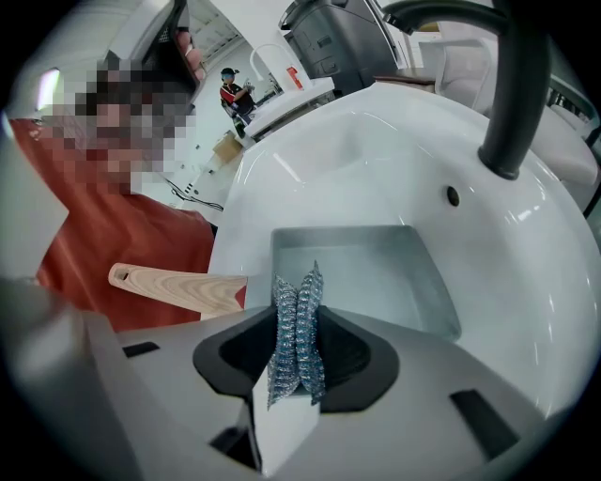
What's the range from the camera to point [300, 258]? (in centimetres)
around 17.7 centimetres

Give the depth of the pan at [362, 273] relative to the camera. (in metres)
around 0.171 metres

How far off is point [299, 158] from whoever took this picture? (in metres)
around 0.281 metres

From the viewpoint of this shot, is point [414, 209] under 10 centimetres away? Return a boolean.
false

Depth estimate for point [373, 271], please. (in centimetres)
around 17.0 centimetres

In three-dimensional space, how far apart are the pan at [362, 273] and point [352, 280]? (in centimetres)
around 1.6 centimetres

